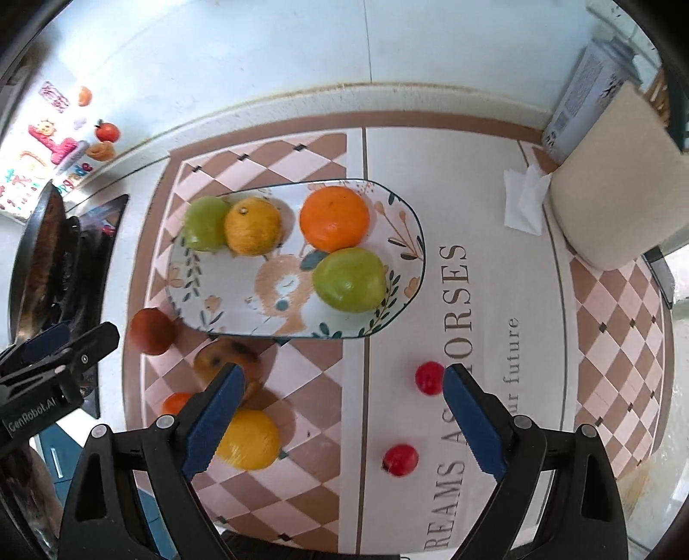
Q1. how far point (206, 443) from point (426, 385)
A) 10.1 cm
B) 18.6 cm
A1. B

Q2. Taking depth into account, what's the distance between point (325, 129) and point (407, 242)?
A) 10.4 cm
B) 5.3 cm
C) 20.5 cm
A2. C

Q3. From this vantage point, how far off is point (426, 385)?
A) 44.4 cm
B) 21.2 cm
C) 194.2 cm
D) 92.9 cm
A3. B

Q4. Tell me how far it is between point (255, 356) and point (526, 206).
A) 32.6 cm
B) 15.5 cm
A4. A

